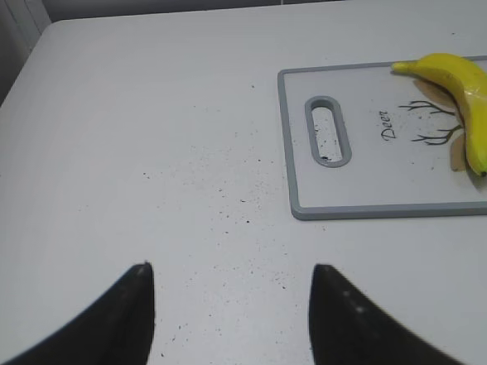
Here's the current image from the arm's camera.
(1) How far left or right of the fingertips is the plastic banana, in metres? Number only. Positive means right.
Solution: 0.246
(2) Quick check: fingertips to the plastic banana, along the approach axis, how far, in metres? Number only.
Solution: 0.356
